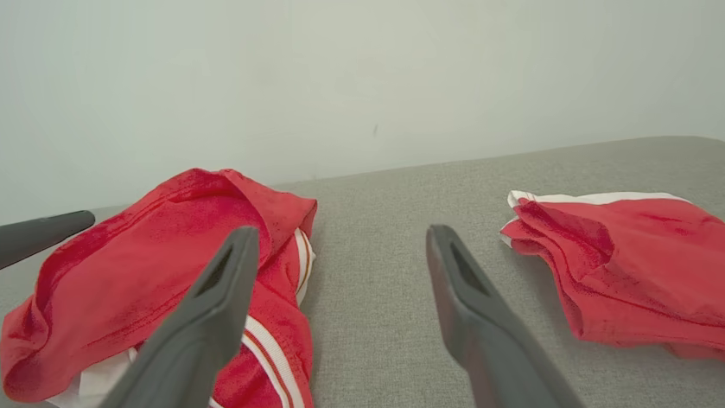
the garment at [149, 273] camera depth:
32.1cm
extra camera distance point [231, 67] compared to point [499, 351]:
55.4cm
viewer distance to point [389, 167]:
69.4cm
